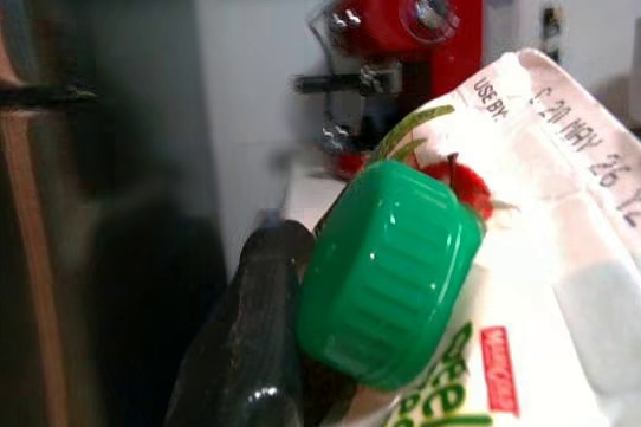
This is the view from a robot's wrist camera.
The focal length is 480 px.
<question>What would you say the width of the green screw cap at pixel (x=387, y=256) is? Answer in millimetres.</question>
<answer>around 21 mm</answer>
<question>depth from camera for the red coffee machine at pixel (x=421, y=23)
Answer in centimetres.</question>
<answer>around 61.9 cm</answer>
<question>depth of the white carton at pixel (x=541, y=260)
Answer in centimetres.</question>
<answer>around 6.5 cm</answer>
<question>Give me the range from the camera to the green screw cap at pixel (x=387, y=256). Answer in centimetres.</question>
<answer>around 6.1 cm</answer>
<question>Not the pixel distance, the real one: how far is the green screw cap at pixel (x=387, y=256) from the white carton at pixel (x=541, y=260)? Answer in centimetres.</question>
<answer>around 2.2 cm</answer>
